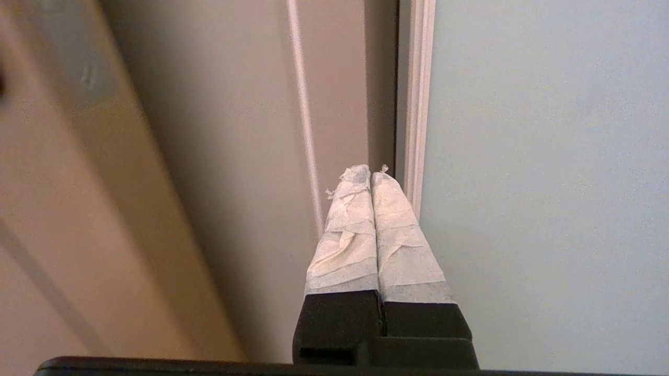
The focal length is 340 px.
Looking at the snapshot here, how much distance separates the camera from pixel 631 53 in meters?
0.28
